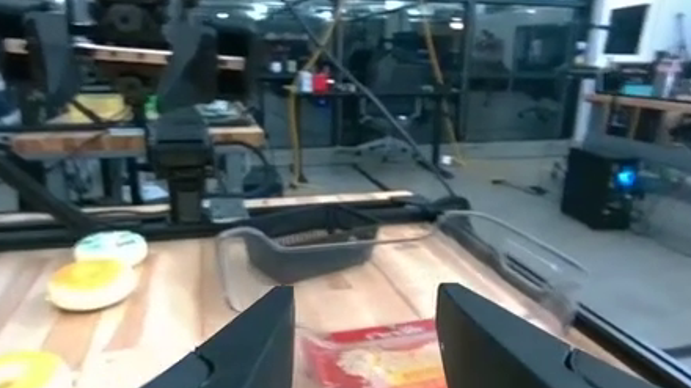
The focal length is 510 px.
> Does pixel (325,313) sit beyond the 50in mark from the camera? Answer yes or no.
No.
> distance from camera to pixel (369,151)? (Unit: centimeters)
About 523.1cm from the camera.
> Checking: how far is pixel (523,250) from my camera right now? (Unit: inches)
Looks like 17.2in.
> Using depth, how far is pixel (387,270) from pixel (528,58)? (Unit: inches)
The distance is about 201.1in.
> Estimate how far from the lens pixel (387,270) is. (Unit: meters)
0.619m from the camera.
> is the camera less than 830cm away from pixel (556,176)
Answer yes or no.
Yes.
